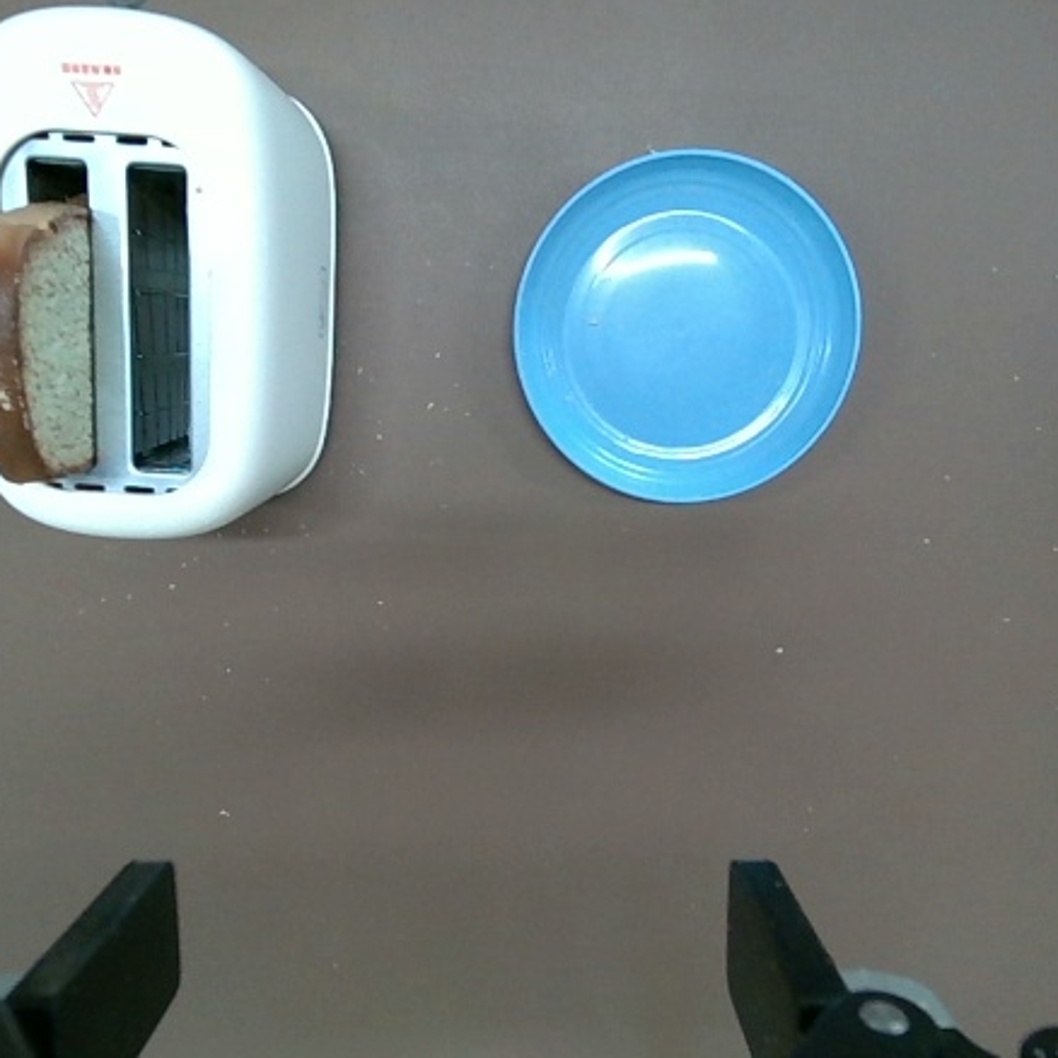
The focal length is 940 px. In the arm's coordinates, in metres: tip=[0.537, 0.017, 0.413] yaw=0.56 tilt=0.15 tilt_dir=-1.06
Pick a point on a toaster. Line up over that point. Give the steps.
Toaster: pixel (129, 112)
Where the gripper would land: (502, 467)
Error right in the picture: about -0.143 m
Error up in the picture: about 0.177 m
Picture right, in the arm's axes = (cos(yaw), sin(yaw)) = (cos(0.56), sin(0.56)) = (0.847, 0.531)
Picture up, in the arm's axes = (-sin(yaw), cos(yaw)) = (-0.531, 0.847)
Move = error right * picture right + error up * picture up = -0.143 * (0.847, 0.531) + 0.177 * (-0.531, 0.847) = (-0.215, 0.074) m
New position = tip + move = (0.537, 0.017) + (-0.215, 0.074) = (0.322, 0.091) m
Length of the move = sqrt((-0.215)^2 + 0.074^2) = 0.227 m
Lined up before moving (within 0.02 m)? 0.227 >= 0.02, so no
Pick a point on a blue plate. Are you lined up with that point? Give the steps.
Blue plate: pixel (687, 329)
Where the gripper would land: (502, 467)
Error right in the picture: about 0.110 m
Error up in the picture: about 0.080 m
Picture right, in the arm's axes = (cos(yaw), sin(yaw)) = (cos(0.56), sin(0.56)) = (0.847, 0.531)
Picture up, in the arm's axes = (-sin(yaw), cos(yaw)) = (-0.531, 0.847)
Move = error right * picture right + error up * picture up = 0.110 * (0.847, 0.531) + 0.080 * (-0.531, 0.847) = (0.051, 0.126) m
New position = tip + move = (0.537, 0.017) + (0.051, 0.126) = (0.588, 0.143) m
Length of the move = sqrt(0.051^2 + 0.126^2) = 0.136 m
Lined up (within 0.02 m)? 0.136 >= 0.02, so no
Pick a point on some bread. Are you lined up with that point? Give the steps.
Bread: pixel (27, 276)
Where the gripper would land: (502, 467)
Error right in the picture: about -0.164 m
Error up in the picture: about 0.112 m
Picture right, in the arm's axes = (cos(yaw), sin(yaw)) = (cos(0.56), sin(0.56)) = (0.847, 0.531)
Picture up, in the arm's axes = (-sin(yaw), cos(yaw)) = (-0.531, 0.847)
Move = error right * picture right + error up * picture up = -0.164 * (0.847, 0.531) + 0.112 * (-0.531, 0.847) = (-0.198, 0.008) m
New position = tip + move = (0.537, 0.017) + (-0.198, 0.008) = (0.339, 0.025) m
Length of the move = sqrt((-0.198)^2 + 0.008^2) = 0.198 m
Lined up (within 0.02 m)? 0.198 >= 0.02, so no
